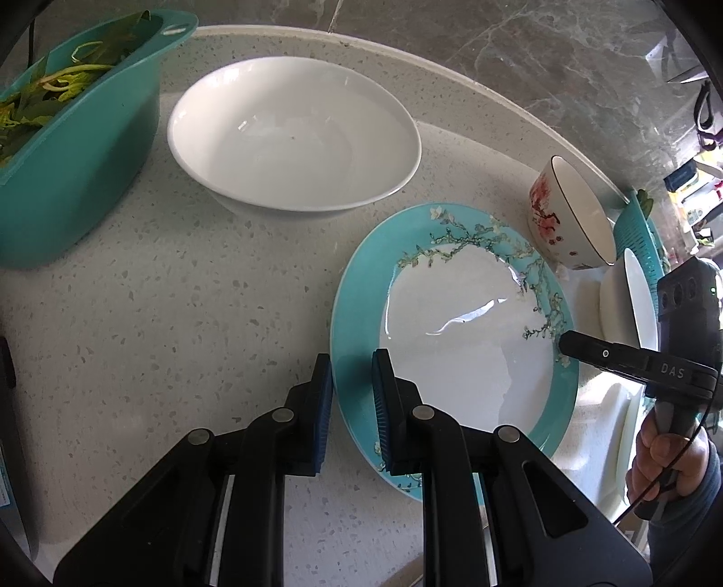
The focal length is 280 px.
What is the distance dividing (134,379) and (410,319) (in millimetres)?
145

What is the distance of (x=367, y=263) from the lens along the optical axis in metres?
0.138

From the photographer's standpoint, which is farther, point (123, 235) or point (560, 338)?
point (560, 338)

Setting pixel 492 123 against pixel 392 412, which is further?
pixel 492 123

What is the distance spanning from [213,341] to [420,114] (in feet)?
0.820

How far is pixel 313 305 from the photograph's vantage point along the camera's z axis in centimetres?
14.1

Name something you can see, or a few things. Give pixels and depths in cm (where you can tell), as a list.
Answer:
- large white bowl [293, 135]: 15.1 cm
- marble wall [542, 54]
- teal basin [77, 149]
- turquoise-rimmed plate [456, 334]: 15.2 cm
- red-flowered bowl [569, 212]: 16.2 cm

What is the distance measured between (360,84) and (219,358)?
0.549 ft

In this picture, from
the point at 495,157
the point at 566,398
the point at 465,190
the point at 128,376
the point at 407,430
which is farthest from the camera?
the point at 495,157

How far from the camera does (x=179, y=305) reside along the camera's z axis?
0.119m

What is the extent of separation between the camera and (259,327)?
129 mm

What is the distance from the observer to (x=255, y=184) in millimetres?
146

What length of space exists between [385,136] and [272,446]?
0.478 feet

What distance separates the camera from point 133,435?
0.297ft

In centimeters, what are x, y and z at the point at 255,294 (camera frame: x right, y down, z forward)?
(-4.9, 0.0, 13.3)

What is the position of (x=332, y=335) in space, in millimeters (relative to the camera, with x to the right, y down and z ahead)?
(-9, 17, 119)

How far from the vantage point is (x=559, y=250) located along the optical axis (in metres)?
0.192

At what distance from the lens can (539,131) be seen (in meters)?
0.217
